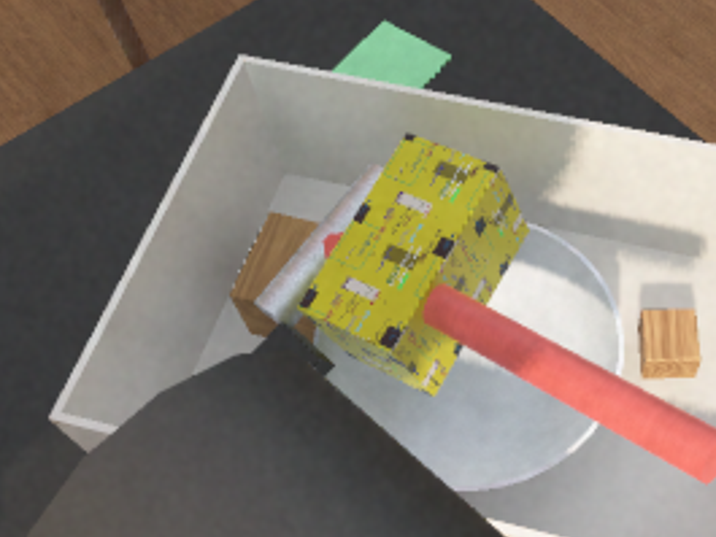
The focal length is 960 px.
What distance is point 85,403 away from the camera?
1.803 ft

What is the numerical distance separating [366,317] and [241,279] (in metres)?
0.137

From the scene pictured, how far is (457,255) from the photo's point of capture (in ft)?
1.737

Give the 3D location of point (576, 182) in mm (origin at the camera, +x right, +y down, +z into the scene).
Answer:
(144, -57, 625)

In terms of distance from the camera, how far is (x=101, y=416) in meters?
0.568

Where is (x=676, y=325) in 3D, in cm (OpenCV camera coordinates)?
(20.4, 3.6, 59.3)

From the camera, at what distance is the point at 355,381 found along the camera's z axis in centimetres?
61.0

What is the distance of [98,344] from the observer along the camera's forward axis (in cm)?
55.1

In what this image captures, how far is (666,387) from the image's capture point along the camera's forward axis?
0.602 metres

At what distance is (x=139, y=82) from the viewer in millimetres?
816

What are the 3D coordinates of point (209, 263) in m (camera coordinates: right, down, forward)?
(-0.094, -0.002, 0.655)

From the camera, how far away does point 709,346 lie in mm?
612

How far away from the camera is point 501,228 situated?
22.10 inches
